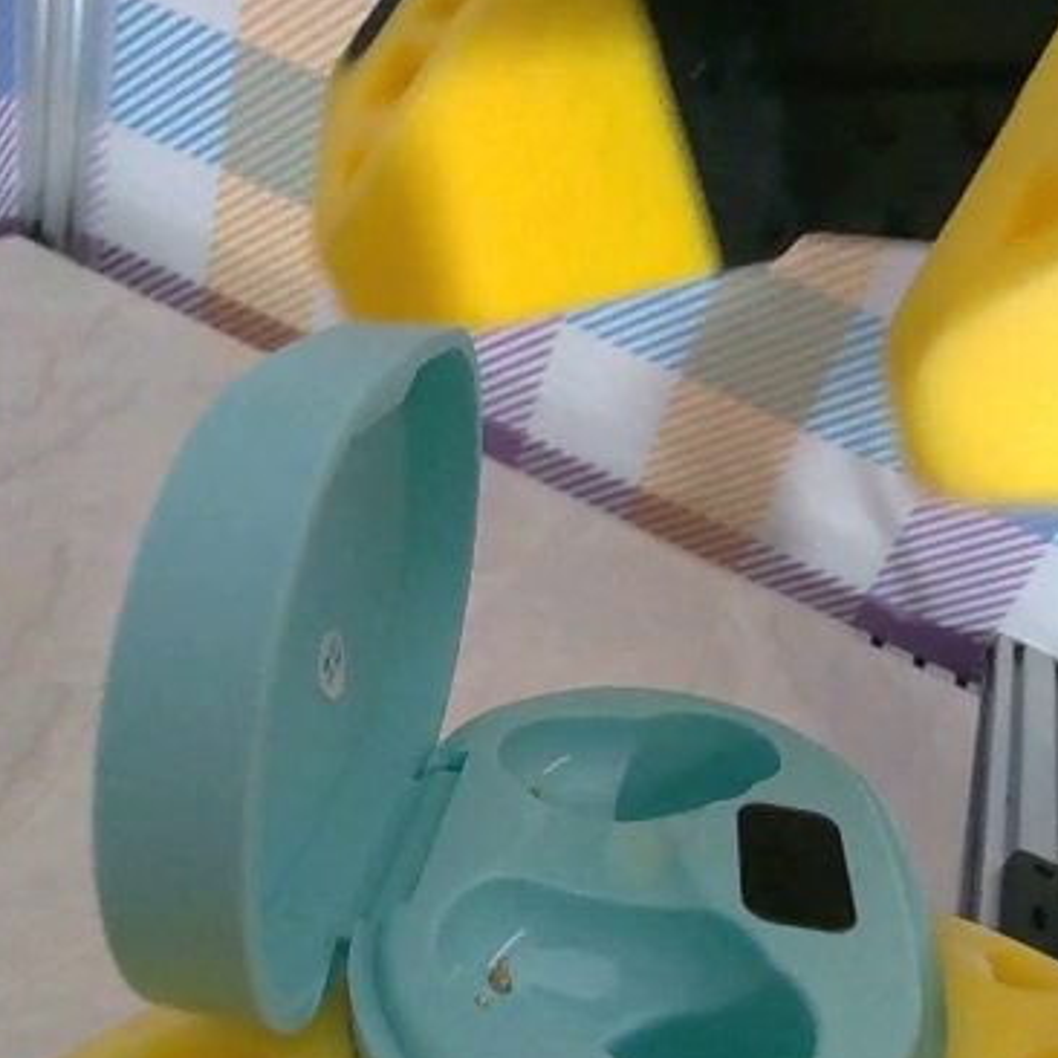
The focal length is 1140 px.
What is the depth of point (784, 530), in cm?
77.9
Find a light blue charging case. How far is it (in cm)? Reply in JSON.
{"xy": [622, 920], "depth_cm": 7.7}
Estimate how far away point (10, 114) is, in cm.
76.1
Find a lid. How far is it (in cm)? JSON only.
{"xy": [244, 689], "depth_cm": 5.5}
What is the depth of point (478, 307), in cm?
13.7
